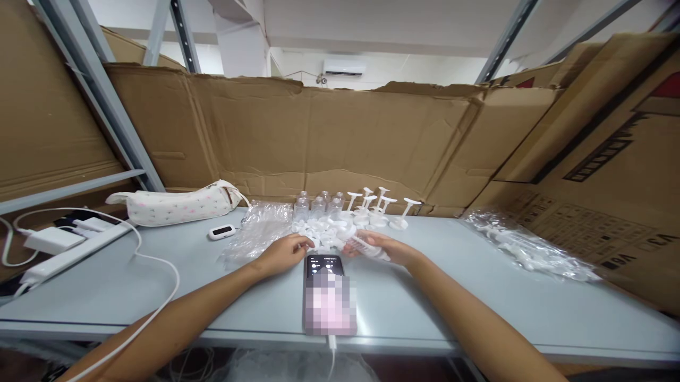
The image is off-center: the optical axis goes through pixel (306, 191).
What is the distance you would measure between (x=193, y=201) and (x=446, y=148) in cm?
73.0

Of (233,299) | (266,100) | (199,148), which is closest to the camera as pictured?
(233,299)

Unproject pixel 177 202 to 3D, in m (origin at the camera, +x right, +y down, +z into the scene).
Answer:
(-0.331, 0.038, 0.432)

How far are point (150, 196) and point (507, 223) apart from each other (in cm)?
103.8

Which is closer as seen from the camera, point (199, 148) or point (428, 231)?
point (199, 148)

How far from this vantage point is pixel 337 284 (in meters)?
0.31

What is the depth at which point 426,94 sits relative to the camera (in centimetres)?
40.5

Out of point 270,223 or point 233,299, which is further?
point 270,223

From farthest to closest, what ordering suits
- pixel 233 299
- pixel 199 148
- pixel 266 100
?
1. pixel 199 148
2. pixel 266 100
3. pixel 233 299

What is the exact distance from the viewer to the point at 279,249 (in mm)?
311

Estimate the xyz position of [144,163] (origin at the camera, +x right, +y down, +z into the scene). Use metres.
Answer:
(-0.470, -0.108, 0.487)

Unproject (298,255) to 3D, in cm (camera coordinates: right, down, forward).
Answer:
(-1.5, 16.8, 32.9)

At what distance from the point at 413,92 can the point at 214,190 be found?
0.60 metres

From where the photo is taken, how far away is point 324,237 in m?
0.43

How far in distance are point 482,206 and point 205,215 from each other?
0.90m

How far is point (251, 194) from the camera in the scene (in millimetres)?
582

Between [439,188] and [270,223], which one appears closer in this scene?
[270,223]

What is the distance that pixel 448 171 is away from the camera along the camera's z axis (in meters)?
0.51

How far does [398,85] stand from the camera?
0.39m

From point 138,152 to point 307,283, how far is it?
2.012 ft

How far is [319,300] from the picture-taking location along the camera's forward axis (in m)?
0.30

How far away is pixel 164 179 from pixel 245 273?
1.677 feet

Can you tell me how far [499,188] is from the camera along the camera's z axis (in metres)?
0.53
